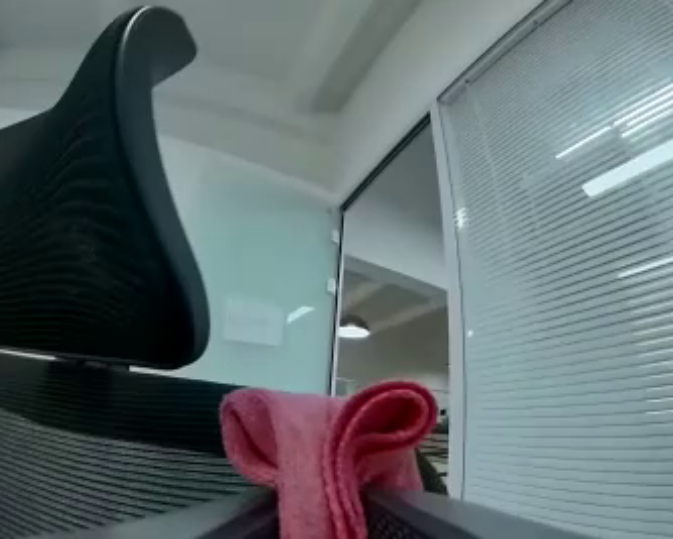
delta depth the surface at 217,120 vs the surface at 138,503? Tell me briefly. 6.5 ft, approximately.
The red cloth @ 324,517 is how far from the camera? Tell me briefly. Somewhere near 0.2 ft.
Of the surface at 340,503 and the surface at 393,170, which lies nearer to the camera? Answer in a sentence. It's the surface at 340,503.
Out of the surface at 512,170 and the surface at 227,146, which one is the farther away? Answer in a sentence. The surface at 227,146 is further.
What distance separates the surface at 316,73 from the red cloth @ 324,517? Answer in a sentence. The distance is about 9.0 ft.
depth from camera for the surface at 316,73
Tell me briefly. Looks like 7.5 ft.
